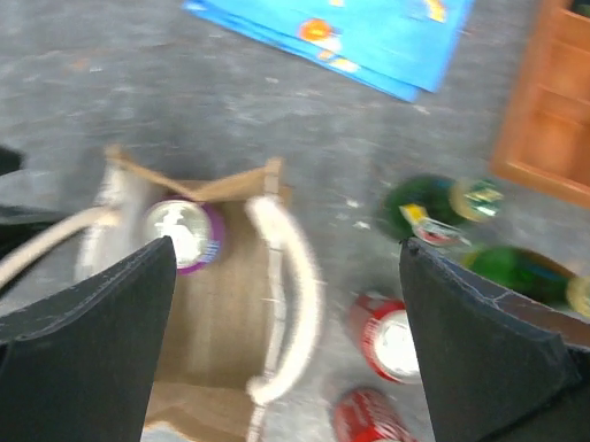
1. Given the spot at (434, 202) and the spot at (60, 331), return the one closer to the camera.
The spot at (60, 331)
